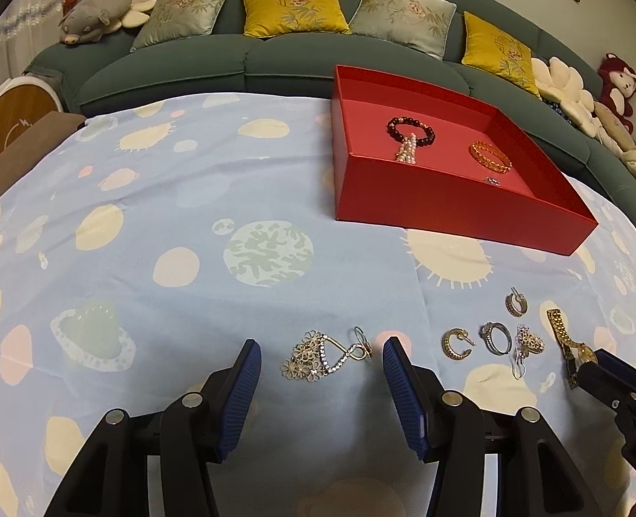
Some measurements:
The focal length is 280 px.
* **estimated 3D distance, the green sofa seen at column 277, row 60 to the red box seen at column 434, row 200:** 0.764 metres
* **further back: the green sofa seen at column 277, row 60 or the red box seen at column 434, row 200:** the green sofa
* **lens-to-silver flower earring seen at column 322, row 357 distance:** 0.122 metres
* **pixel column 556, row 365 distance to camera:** 0.123 metres
